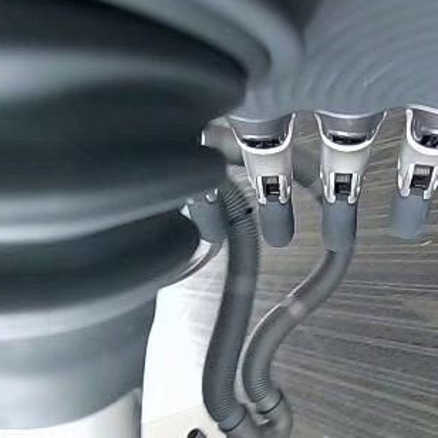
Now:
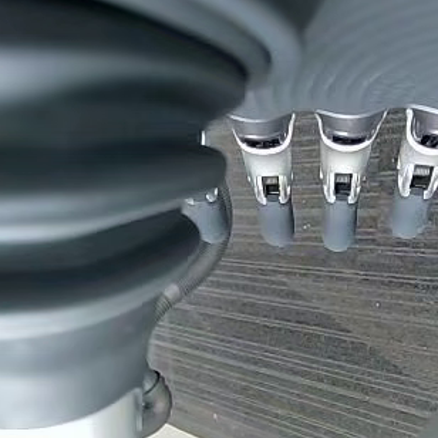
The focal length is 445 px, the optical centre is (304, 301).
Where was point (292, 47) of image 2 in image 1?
on the gripper
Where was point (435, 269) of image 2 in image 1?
out of view
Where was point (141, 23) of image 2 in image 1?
on the gripper
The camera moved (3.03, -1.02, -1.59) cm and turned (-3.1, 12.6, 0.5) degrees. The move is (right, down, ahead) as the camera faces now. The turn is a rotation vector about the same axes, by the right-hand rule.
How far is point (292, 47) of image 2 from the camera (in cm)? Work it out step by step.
In image 1: it moves with the camera, so can't triangulate
Depth by eye: about 6.8 cm
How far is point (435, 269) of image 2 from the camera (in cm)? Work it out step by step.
In image 1: out of view, so can't triangulate
Depth by eye: about 65.9 cm
